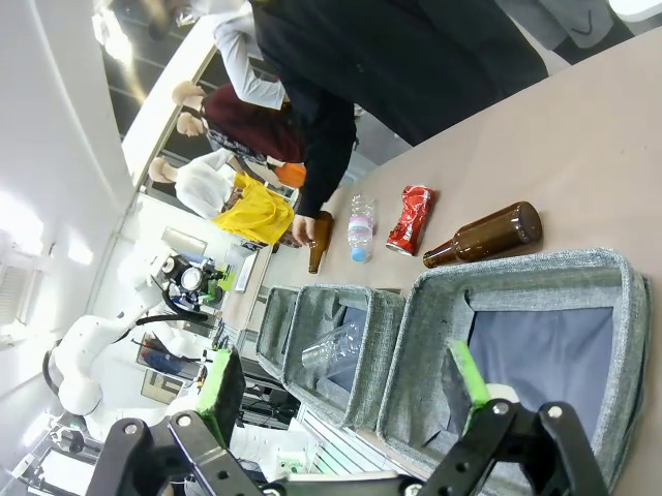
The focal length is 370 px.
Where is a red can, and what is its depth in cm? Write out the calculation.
Position in the image: (412, 218)
Edges: (401, 252), (423, 186)
Size in the image = √((423 - 401)² + (252 - 186)²) = 70 px
True size ≈ 12.3 cm
Distance from the camera = focal length · true size / size in the image = 370 · 12.3 / 70 = 65.0 cm
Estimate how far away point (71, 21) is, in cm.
177.5
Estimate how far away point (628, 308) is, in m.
0.206
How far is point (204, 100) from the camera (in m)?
2.033
